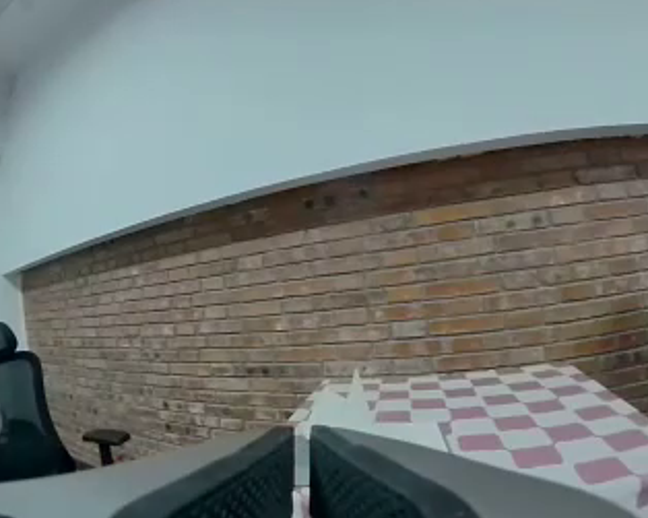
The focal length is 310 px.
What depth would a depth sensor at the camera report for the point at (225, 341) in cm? 116.3
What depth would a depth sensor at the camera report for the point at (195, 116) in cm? 108.7
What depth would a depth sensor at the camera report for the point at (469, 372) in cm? 90.6
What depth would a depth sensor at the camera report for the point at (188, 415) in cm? 120.6
